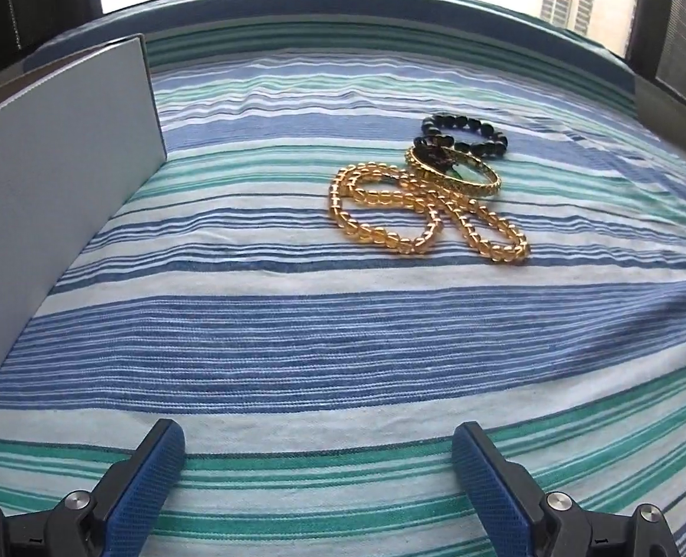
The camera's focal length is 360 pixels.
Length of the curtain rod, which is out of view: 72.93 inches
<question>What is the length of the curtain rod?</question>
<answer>72.93 inches</answer>
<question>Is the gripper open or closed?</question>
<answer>It is open.</answer>
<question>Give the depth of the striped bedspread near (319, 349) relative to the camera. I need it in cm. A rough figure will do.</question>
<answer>Roughly 14 cm.</answer>
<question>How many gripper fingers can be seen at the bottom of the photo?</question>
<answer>There are two gripper fingers in view.</answer>
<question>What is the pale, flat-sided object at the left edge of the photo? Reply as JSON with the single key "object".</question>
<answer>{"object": "box"}</answer>
